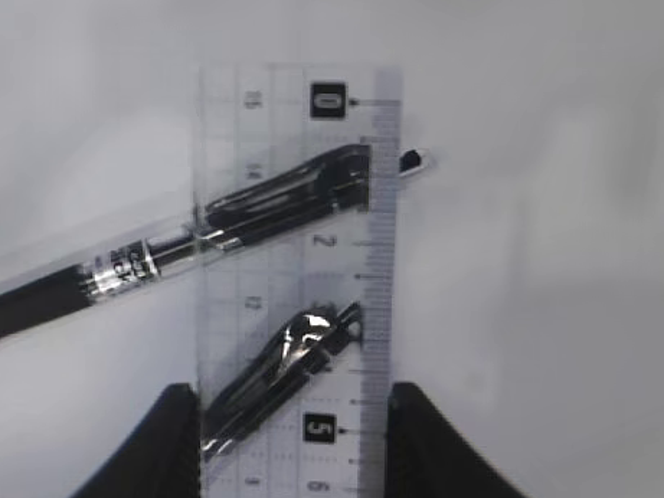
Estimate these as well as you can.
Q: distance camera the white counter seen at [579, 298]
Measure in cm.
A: 21.1 cm
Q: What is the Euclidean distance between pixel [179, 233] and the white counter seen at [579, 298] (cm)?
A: 11.7 cm
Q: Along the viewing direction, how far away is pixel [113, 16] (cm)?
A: 17.7 cm
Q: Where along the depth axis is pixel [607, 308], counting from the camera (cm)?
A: 21.3 cm
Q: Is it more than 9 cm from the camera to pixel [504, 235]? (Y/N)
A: Y
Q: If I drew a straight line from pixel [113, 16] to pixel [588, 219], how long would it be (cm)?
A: 14.1 cm
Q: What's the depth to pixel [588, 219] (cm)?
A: 20.7 cm
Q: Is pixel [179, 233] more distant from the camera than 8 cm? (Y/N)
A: Y
